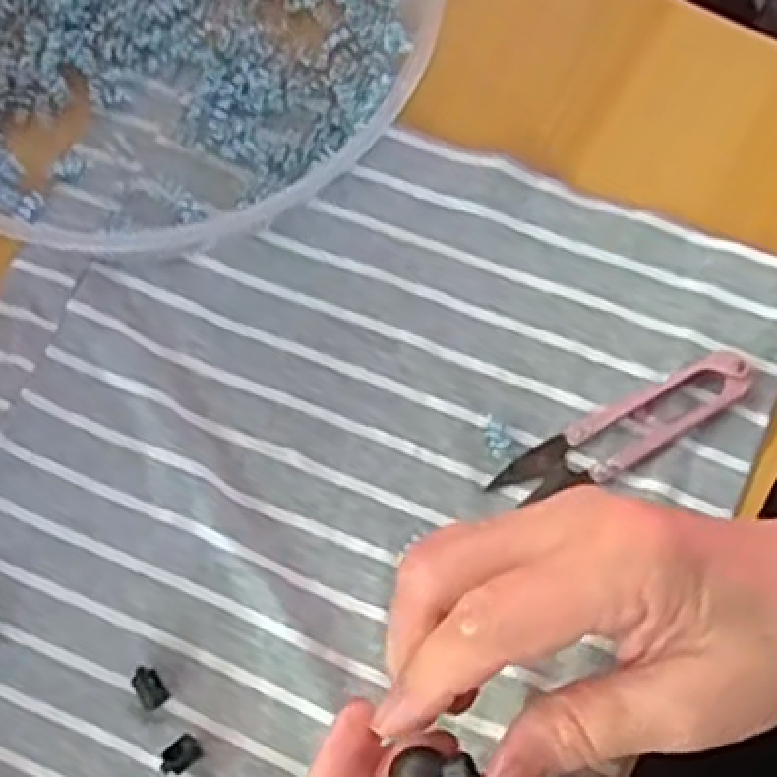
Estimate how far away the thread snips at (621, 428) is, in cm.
40.9
